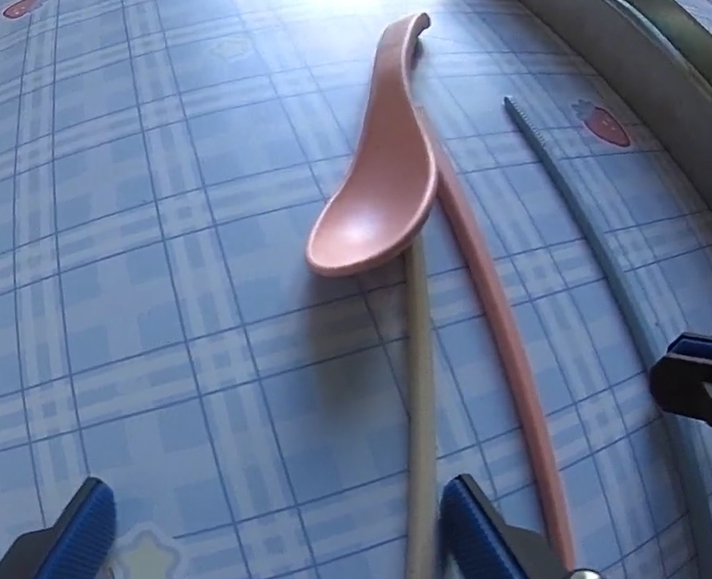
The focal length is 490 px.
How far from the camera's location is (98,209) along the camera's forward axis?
0.15 metres

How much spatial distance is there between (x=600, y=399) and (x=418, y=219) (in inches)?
3.16

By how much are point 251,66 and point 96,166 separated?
2.93 inches

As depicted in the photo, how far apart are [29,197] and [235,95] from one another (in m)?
0.09

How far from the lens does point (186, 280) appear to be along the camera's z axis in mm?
138

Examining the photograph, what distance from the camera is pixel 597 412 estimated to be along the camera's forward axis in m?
0.14

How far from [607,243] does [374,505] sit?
12.6 centimetres

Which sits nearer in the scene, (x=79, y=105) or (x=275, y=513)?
(x=275, y=513)

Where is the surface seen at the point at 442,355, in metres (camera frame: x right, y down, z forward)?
(0.025, 0.018, 0.139)

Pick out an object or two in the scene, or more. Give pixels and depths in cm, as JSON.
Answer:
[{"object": "pink spoon", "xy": [372, 212], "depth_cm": 13.5}, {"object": "beige chopstick", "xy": [420, 484], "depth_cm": 12.0}, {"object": "pink chopstick", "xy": [508, 340], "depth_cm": 14.1}]

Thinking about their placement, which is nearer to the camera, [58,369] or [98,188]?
[58,369]

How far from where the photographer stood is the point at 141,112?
0.549 feet

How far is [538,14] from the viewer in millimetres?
237

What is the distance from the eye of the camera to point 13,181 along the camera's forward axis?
0.15 metres

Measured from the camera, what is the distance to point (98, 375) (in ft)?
0.40

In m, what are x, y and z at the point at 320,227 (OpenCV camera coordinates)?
(-0.009, -0.017, 0.133)

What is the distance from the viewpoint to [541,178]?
6.95 inches

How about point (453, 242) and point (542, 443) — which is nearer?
point (542, 443)
